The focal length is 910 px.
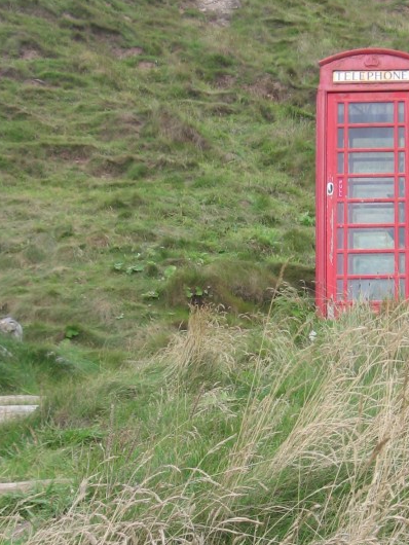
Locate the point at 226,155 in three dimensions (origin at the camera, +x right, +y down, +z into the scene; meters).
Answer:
(0.37, -1.90, 15.10)

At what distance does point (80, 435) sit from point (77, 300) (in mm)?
5115

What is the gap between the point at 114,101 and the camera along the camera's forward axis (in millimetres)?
17784

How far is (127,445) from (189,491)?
1.98ft

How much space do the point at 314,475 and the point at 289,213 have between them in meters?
9.81

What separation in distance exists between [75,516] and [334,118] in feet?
22.4

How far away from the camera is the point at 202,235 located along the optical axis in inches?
453

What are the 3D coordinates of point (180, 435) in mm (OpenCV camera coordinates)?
(-98, 657, 3628)

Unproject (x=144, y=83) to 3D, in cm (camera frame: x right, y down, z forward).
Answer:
(-120, -377, 1869)

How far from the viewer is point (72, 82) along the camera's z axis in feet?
62.0

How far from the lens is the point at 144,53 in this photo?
2073cm

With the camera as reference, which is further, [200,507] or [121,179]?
[121,179]

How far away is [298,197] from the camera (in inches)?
533

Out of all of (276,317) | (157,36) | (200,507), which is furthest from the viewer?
(157,36)

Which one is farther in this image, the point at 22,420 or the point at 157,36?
the point at 157,36

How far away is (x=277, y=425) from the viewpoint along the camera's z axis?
11.9 ft

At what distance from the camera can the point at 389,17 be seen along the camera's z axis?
23.6 meters

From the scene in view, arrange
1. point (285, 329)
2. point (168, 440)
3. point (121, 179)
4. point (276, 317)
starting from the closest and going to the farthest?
point (168, 440)
point (285, 329)
point (276, 317)
point (121, 179)

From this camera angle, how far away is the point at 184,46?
21.2 meters

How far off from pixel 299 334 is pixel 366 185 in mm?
3687

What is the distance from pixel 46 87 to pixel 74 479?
1594 cm

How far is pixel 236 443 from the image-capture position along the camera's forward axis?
3.28 m

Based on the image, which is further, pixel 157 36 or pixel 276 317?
pixel 157 36
